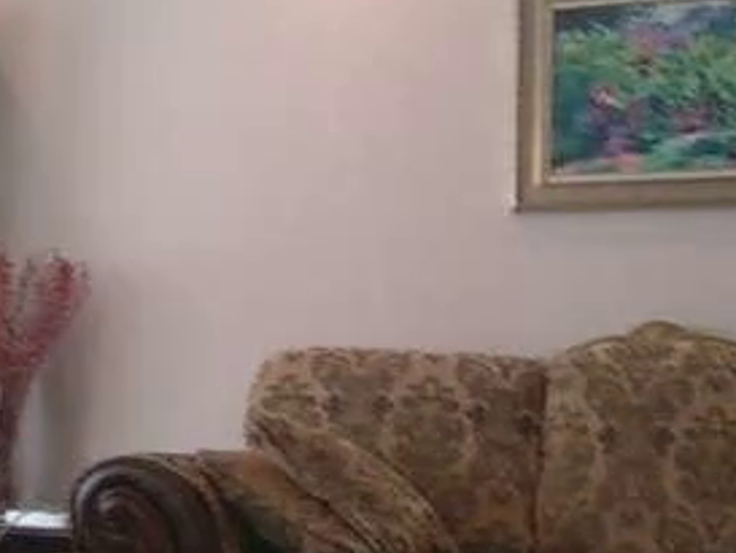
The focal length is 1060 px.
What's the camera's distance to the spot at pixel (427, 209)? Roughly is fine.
2.9 m

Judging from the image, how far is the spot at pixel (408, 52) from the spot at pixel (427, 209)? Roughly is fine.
0.5 m

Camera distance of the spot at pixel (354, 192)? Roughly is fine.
3.0 m

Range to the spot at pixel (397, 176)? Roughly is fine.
3.0 m

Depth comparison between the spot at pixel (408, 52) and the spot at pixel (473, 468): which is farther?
the spot at pixel (408, 52)

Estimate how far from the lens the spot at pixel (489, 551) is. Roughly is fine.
2.4 m

